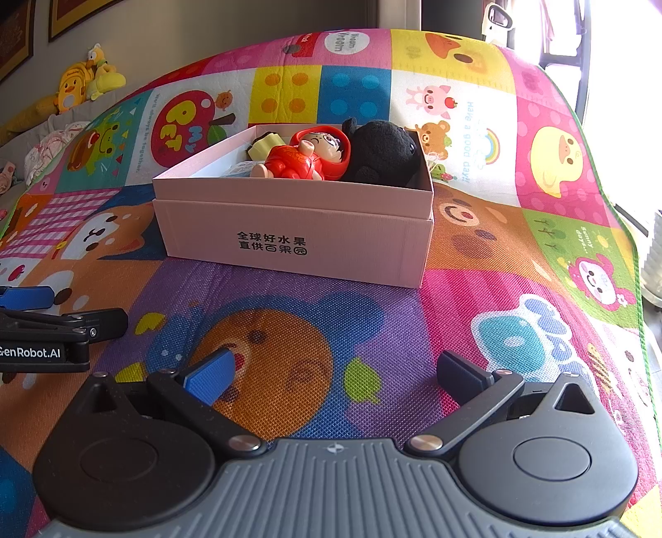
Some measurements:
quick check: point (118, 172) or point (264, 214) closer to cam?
Of point (118, 172) and point (264, 214), nearest the camera position is point (264, 214).
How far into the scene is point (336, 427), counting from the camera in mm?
The picture puts point (336, 427) at a depth of 128 millimeters.
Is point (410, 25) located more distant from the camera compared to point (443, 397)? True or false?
true
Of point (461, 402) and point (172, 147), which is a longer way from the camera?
In terms of distance to the camera, between point (461, 402) and point (172, 147) the larger belongs to point (172, 147).
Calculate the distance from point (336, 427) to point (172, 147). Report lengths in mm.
Point (336, 427) and point (172, 147) are 451 millimeters apart.
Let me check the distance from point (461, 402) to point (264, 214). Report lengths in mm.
Measured point to point, point (461, 402) and point (264, 214) are 152 millimeters apart.
